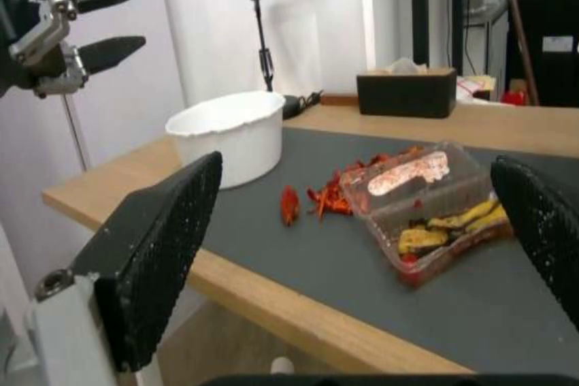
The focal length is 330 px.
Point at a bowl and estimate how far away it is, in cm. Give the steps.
Pixel: (235, 132)
Edge pixels: (179, 155), (281, 126)
Apparent size = sqrt((281 - 179)^2 + (155 - 126)^2) = 106 px
True size ≈ 19.0 cm
Distance from the camera = focal length * true size / apparent size = 330 * 19.0 / 106 = 59.2 cm
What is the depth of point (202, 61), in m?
1.352
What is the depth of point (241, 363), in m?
1.413
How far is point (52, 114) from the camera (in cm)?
109.7
